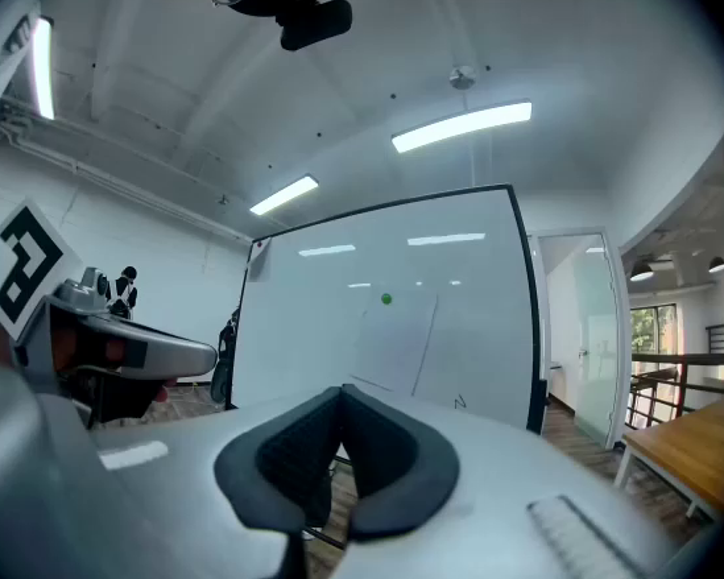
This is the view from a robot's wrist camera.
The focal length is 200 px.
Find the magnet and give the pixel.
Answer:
385,298
